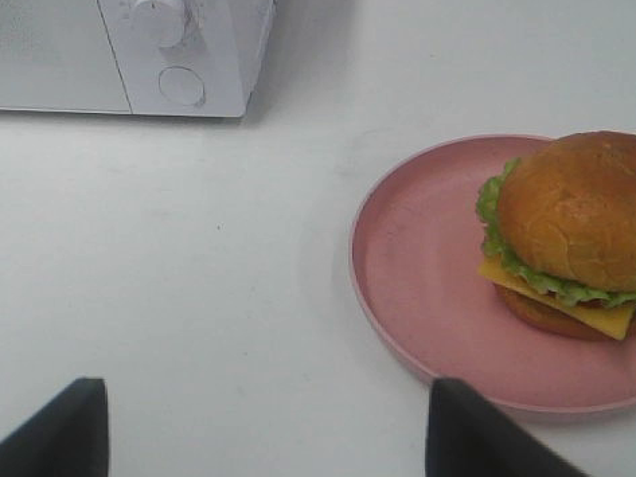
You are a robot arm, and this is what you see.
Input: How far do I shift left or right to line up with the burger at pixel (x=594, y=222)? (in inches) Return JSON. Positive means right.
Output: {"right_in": 6.3}
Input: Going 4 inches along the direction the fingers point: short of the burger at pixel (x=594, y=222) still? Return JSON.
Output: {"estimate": true}
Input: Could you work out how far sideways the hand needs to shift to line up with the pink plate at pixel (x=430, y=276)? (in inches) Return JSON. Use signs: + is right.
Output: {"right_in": 4.2}
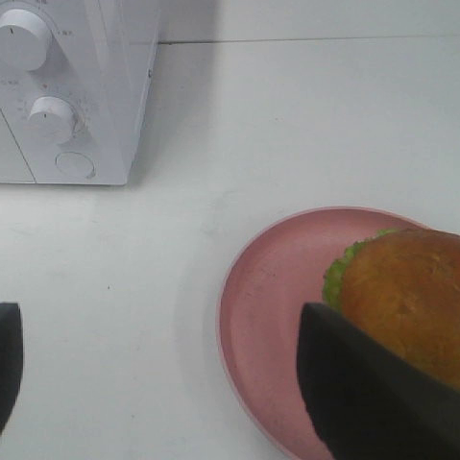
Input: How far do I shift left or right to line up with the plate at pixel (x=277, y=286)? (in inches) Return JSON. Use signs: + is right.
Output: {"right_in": 3.9}
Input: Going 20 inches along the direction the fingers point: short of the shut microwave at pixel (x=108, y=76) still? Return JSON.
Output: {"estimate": false}
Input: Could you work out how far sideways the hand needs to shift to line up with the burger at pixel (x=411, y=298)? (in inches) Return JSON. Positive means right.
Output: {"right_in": 5.7}
